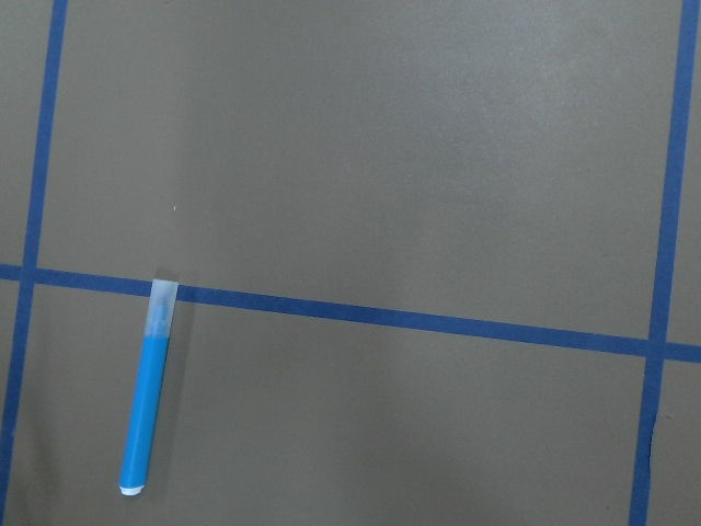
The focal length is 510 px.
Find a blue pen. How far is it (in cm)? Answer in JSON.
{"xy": [161, 304], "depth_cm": 30.9}
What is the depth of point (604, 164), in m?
0.301
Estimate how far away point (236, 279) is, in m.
0.318
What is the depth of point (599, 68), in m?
0.304
